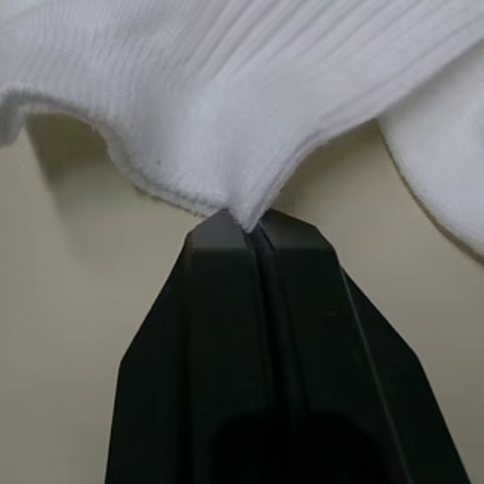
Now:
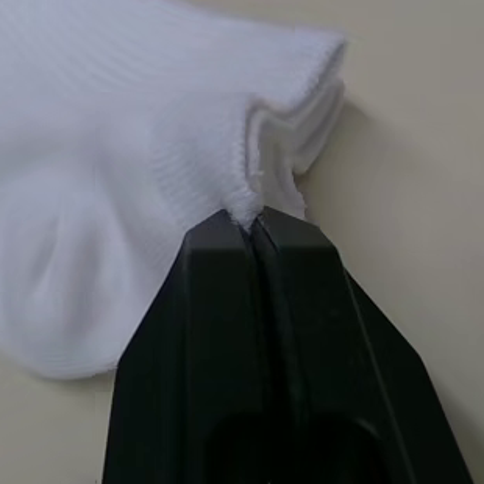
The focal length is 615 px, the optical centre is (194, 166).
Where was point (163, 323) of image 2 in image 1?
on the gripper
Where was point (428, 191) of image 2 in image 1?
out of view
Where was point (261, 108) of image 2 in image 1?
moved
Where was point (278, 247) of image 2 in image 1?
on the gripper
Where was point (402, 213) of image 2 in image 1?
out of view
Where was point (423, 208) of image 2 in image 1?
out of view
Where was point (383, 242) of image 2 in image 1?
out of view
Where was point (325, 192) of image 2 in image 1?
out of view
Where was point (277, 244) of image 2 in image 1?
on the gripper
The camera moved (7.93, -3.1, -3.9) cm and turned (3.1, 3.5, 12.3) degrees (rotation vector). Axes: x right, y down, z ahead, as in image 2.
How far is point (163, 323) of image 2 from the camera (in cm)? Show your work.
In image 1: it moves with the camera, so can't triangulate
Depth by eye ≈ 6.9 cm
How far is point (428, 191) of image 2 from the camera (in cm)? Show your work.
In image 1: out of view, so can't triangulate
Depth by eye ≈ 13.2 cm
